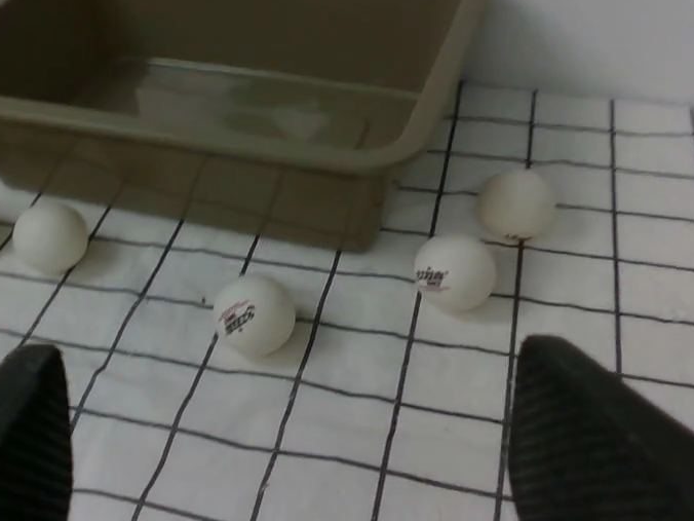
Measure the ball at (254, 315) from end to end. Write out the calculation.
True span: about 3.8 cm
Opposite edges: (222, 291), (287, 340)
Span in pixels = sqrt((287 - 222)^2 + (340 - 291)^2) = 81 px
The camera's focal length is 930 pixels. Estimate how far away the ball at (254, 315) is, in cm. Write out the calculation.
Distance = focal length * true span / span in pixels = 930 * 3.8 / 81 = 43.6 cm
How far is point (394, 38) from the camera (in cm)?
61.0
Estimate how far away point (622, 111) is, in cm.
59.9
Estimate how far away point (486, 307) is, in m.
0.469
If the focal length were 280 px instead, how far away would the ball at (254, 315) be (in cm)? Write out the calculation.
Distance = focal length * true span / span in pixels = 280 * 3.8 / 81 = 13.1 cm
